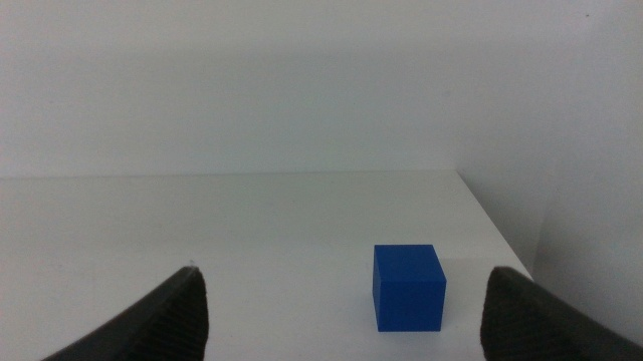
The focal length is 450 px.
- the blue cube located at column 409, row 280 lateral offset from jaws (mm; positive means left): -60
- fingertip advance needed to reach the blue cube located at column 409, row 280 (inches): 8
